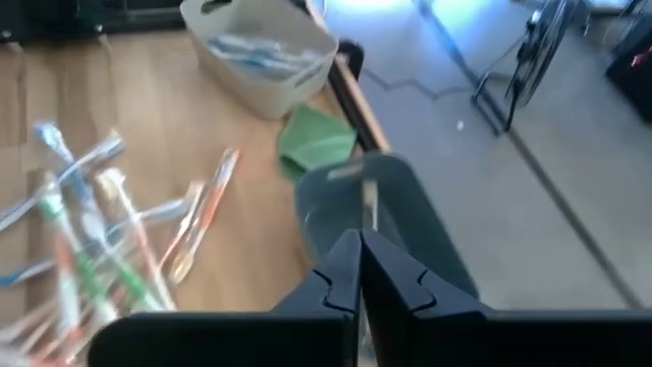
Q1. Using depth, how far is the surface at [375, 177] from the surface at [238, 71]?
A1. Looks like 228 millimetres.

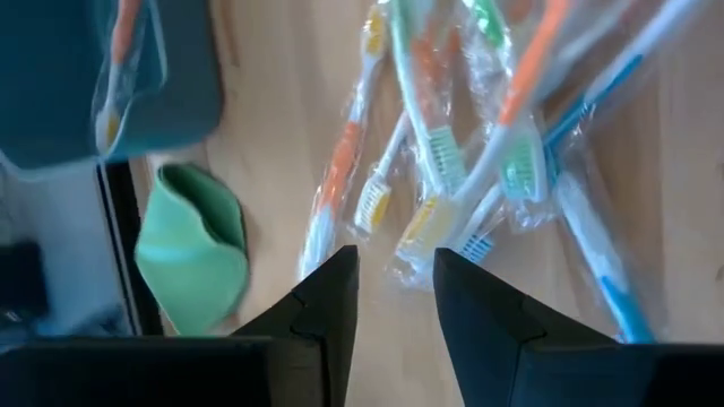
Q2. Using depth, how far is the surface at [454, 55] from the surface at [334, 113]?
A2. Looks like 78 millimetres.

